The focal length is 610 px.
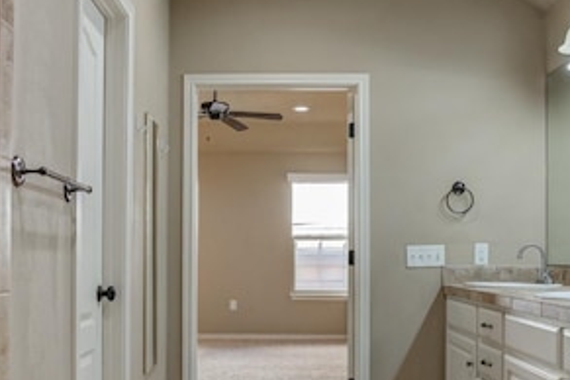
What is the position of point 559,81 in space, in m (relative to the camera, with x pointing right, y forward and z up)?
(1.49, 3.45, 0.58)

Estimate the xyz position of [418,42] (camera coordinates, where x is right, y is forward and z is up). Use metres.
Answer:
(0.75, 3.57, 0.82)

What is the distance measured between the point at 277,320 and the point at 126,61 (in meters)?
5.63

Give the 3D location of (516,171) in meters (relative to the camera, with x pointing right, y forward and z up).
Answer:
(1.30, 3.52, 0.09)

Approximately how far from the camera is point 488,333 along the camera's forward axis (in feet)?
9.03

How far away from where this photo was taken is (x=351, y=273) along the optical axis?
3474 millimetres

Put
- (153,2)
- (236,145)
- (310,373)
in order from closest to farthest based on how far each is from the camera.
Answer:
(153,2), (310,373), (236,145)

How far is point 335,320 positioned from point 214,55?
4.92 m

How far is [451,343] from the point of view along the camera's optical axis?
3267 millimetres

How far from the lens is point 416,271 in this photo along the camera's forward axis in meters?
3.43

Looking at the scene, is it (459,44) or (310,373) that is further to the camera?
(310,373)

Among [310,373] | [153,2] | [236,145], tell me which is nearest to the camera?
[153,2]

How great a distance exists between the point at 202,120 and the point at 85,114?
4153 mm

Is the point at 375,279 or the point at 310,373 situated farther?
the point at 310,373

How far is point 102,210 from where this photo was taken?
95.8 inches

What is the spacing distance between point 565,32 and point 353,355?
208 cm

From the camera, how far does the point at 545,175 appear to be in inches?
139

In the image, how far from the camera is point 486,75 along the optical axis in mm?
3574

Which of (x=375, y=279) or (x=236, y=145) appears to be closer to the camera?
(x=375, y=279)

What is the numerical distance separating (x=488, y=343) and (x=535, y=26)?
191 cm

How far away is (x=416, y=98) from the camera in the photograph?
353 centimetres

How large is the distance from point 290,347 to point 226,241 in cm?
166

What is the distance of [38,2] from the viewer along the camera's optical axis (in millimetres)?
1586
